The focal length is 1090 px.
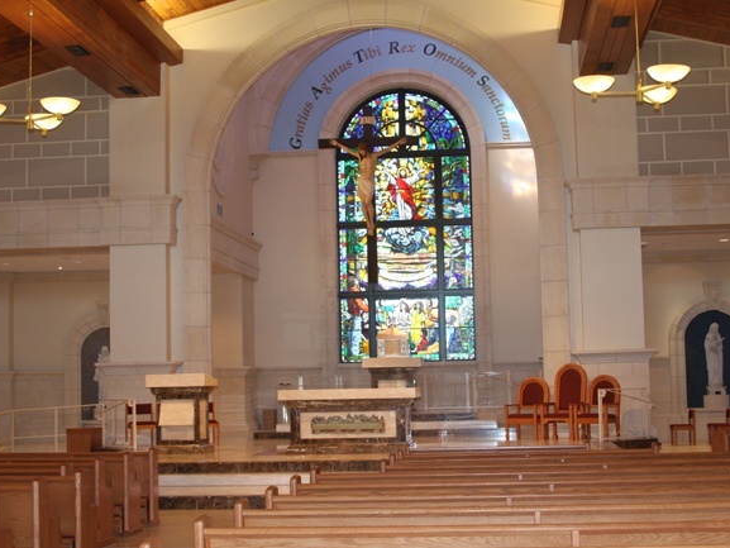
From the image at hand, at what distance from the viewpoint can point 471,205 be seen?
18.0 meters

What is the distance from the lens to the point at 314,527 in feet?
12.1

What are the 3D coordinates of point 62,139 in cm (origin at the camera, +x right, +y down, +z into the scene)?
(-387, -172, 1401)

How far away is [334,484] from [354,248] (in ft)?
43.1

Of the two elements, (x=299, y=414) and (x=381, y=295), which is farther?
(x=381, y=295)

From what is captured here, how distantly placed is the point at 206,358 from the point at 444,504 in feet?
30.3

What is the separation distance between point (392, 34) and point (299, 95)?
6.11 feet

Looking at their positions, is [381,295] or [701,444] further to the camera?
[381,295]

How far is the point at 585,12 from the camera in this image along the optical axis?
39.3 feet

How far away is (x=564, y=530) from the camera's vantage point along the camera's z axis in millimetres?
3304

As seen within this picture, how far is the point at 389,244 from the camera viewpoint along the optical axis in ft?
60.3

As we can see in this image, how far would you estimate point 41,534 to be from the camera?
18.7ft

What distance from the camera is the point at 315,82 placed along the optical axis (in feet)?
60.3

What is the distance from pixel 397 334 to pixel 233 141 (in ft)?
16.8

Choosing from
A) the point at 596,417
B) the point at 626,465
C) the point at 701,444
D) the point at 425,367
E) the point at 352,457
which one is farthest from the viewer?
the point at 425,367

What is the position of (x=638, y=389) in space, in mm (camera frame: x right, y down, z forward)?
(3031, 1277, 12103)

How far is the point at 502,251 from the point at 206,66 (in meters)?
6.15

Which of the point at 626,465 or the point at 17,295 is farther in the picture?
the point at 17,295

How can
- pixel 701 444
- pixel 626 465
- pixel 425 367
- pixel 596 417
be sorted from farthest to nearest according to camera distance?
pixel 425 367, pixel 701 444, pixel 596 417, pixel 626 465

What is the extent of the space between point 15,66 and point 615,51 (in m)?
7.28

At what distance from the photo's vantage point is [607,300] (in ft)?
42.1

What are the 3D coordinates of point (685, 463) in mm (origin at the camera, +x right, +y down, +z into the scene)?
(1823, 1081, 6213)

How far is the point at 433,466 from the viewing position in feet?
21.5
